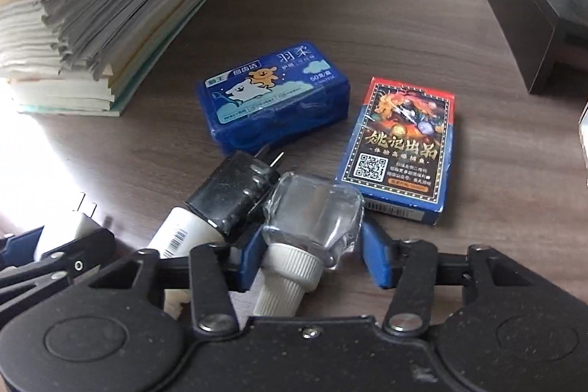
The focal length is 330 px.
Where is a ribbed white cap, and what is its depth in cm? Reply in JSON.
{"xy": [294, 266], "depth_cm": 11.9}
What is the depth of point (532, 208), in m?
0.164
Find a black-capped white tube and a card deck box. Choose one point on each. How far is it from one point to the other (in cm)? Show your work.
Black-capped white tube: pixel (218, 207), depth ≈ 15.9 cm
Card deck box: pixel (400, 150), depth ≈ 17.6 cm
Difference in the image plane ≈ 10.1 cm
Depth difference = 17.6 − 15.9 = 1.7 cm
Straight-line distance = √(difference in the image plane² + depth difference²) = √(10.1² + 1.7²) = 10.2 cm
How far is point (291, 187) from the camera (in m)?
0.144
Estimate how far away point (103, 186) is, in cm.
20.2
